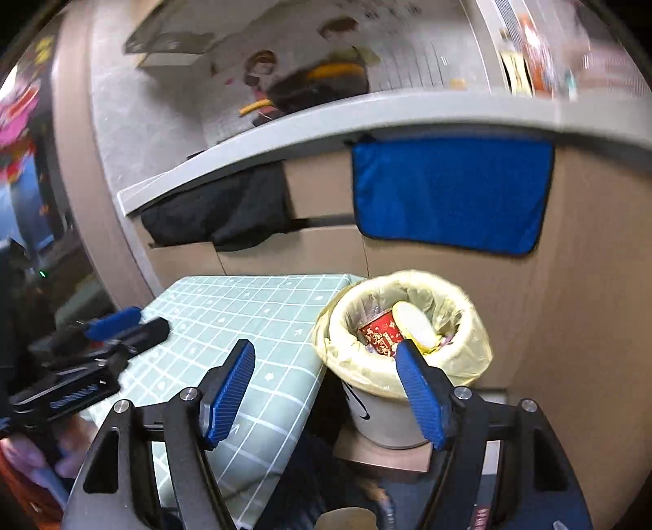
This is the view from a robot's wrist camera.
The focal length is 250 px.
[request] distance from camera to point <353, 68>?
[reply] Approximately 50.1 centimeters
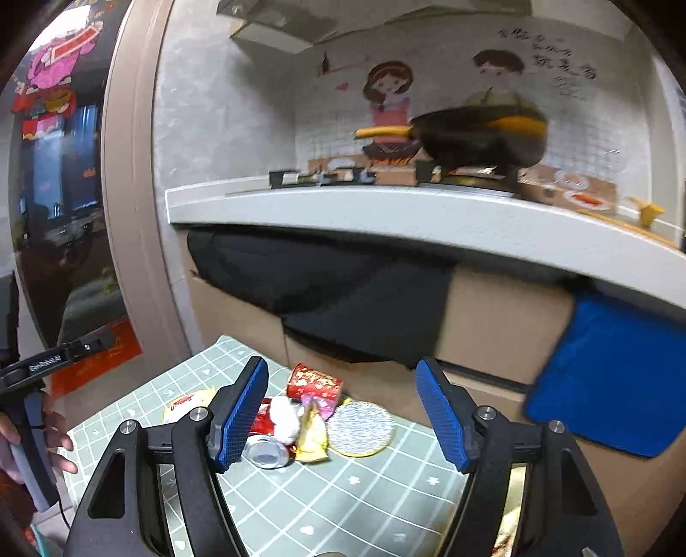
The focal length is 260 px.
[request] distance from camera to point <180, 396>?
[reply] Approximately 41.5 centimeters
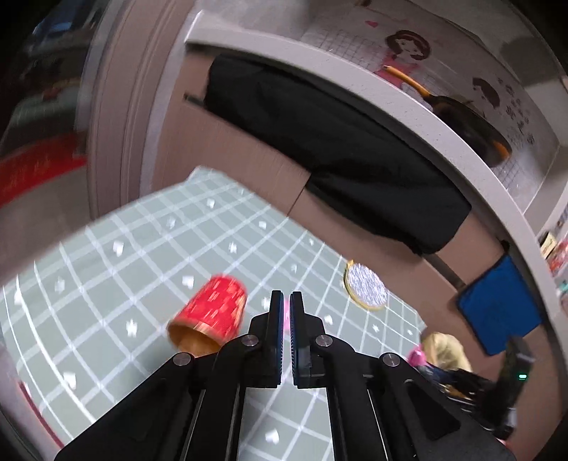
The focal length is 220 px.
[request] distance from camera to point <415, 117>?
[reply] Approximately 28.0 centimeters
